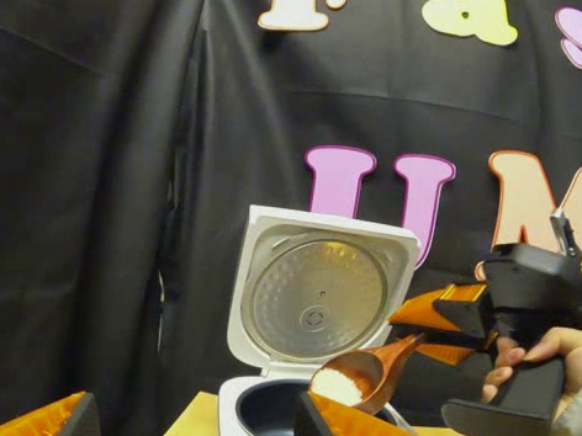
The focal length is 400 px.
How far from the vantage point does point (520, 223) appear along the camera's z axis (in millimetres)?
703

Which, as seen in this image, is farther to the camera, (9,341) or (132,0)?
(132,0)

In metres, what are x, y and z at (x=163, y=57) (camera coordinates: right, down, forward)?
(-0.247, -0.383, 0.724)

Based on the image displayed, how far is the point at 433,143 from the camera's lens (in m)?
0.77

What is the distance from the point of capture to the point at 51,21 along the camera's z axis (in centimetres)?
39.1

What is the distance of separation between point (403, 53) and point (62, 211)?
779mm

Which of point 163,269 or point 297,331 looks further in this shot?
point 163,269

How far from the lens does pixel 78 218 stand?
20.53 inches

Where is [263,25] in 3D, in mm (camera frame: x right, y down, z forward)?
(-44, -554, 893)

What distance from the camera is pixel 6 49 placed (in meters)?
0.33

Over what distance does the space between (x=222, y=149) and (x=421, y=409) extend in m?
0.79

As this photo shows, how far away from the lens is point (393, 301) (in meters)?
0.52

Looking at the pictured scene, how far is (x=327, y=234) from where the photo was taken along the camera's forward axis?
19.01 inches

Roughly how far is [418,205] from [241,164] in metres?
0.39

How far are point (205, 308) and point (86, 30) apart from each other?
0.65m

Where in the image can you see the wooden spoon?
[365,375]

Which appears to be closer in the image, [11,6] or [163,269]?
[11,6]

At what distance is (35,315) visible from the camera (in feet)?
1.46
